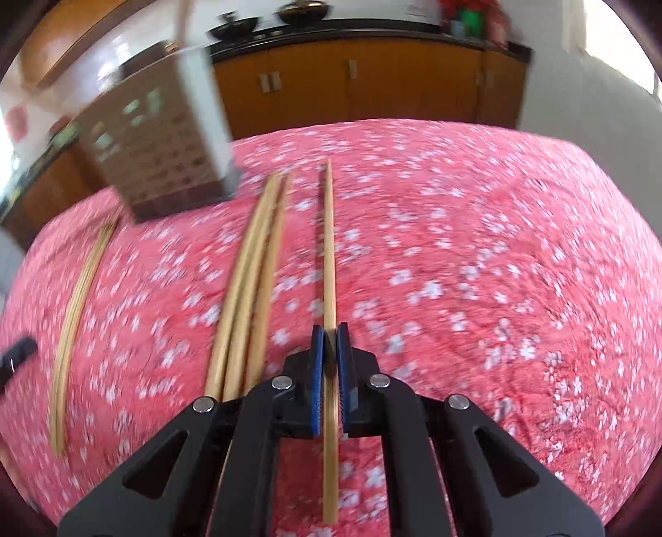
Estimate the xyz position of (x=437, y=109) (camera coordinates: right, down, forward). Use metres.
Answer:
(0.607, -0.909, 1.157)

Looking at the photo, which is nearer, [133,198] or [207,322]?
[207,322]

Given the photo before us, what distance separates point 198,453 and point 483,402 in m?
0.12

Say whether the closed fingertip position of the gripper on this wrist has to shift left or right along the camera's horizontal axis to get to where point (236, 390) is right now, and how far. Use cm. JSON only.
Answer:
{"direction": "left", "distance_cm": 4.9}

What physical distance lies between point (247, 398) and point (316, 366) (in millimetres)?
29

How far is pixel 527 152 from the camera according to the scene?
9.81 inches

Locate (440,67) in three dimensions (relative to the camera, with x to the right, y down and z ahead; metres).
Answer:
(0.582, -1.064, 0.945)

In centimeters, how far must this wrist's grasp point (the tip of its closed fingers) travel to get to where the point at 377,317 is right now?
2.6

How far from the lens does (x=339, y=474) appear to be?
8.7 centimetres

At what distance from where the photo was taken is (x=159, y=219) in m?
0.21

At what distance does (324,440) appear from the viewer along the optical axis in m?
0.10

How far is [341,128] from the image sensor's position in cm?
28.5

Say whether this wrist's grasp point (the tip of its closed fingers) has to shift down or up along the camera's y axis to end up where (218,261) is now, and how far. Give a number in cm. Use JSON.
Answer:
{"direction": "up", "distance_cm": 4.1}

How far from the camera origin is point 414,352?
0.12 metres

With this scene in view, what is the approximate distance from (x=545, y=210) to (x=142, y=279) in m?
0.36

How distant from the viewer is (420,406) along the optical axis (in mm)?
65

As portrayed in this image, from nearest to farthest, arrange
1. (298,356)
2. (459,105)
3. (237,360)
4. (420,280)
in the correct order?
(298,356), (237,360), (420,280), (459,105)

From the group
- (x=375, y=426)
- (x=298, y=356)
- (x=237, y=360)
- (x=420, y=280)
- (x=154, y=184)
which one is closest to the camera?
(x=375, y=426)

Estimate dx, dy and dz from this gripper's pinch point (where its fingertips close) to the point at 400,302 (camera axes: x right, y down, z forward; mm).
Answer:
(38, -18, 8)

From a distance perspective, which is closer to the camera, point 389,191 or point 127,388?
point 127,388

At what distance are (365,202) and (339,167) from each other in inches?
2.31

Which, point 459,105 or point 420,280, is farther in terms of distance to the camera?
point 459,105

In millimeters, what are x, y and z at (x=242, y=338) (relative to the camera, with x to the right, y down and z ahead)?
(-48, 38, 130)

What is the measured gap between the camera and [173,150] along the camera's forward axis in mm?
164

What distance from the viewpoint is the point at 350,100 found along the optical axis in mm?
1121

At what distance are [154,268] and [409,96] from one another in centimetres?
143.2

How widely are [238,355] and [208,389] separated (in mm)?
26
